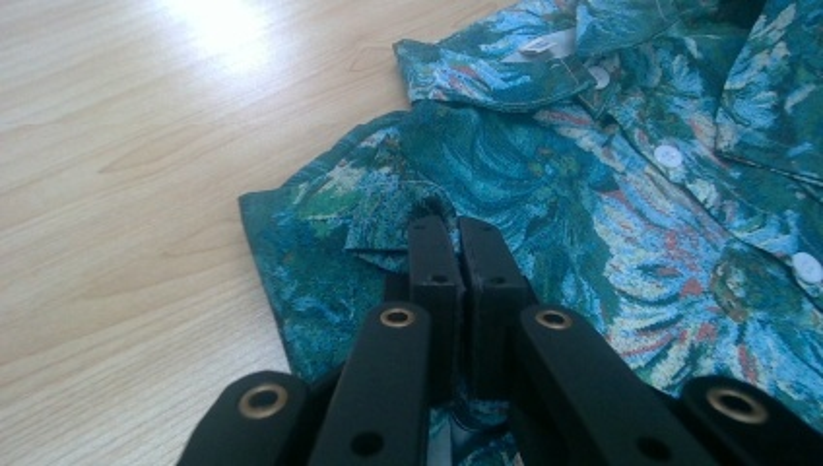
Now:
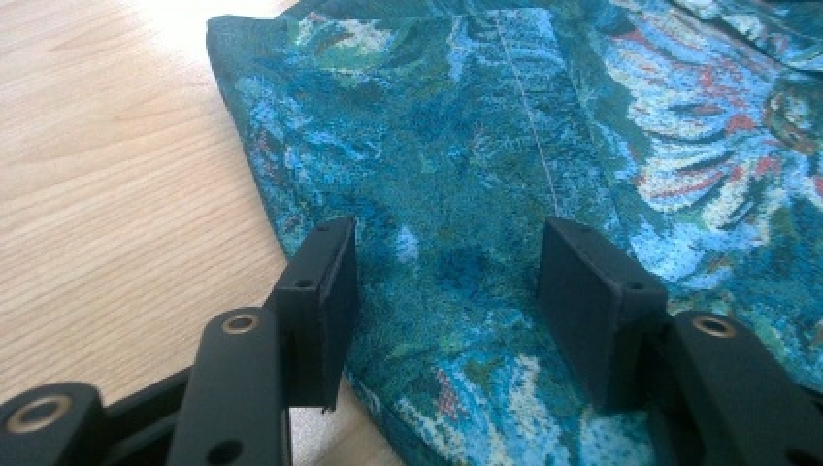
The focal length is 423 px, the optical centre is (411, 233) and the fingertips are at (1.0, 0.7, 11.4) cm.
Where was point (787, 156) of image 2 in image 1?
[722, 323]
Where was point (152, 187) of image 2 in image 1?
[203, 331]
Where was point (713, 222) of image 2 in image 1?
[659, 382]
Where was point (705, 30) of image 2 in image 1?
[673, 193]
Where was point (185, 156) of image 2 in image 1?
[229, 299]
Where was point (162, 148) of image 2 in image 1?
[208, 289]
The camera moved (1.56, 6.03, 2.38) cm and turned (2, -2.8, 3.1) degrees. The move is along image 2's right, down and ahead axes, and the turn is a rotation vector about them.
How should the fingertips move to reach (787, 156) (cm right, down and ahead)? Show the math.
Same point in image 1: (722, 323)
Lens distortion: small
Without the rotation = (722, 323) rotated by (-2, 2.8, -3.1) degrees = (763, 324)
Parallax in y = 324 - 156 = 168 px
Pixels from centre = 324 - 233 = 91 px
Depth = (focal length * move down - pixels from centre * move ahead) / parallax = (423 * 6.03 - 91 * 2.38) / 168 = (2550.69 - 216.58) / 168 = 2334.11 / 168 = 13.9 cm
Right of the camera: about 12.5 cm
Down from the camera: about -2.6 cm
Offset = (right, down, depth) - fingertips = (12.5, -2.6, 13.9) - (1.0, 0.7, 11.4) = (11.5, -3.3, 2.5) cm
Would the fingertips close on that exact spot? no
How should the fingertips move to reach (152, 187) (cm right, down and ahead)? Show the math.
Same point in image 1: (203, 331)
Lens distortion: small
Without the rotation = (203, 331) rotated by (-2, 2.8, -3.1) degrees = (232, 355)
Parallax in y = 355 - 187 = 168 px
Pixels from centre = 355 - 233 = 122 px
Depth = (focal length * move down - pixels from centre * move ahead) / parallax = (423 * 6.03 - 122 * 2.38) / 168 = (2550.69 - 290.36) / 168 = 2260.33 / 168 = 13.5 cm
Right of the camera = (x - centre x) * depth / focal length = (152 - 411) * 13.5 / 423 = -8.3 cm
Down from the camera = (y - centre y) * depth / focal length = (187 - 233) * 13.5 / 423 = -1.5 cm
Offset = (right, down, depth) - fingertips = (-8.3, -1.5, 13.5) - (1.0, 0.7, 11.4) = (-9.3, -2.2, 2.1) cm
Would the fingertips close on that exact spot? no
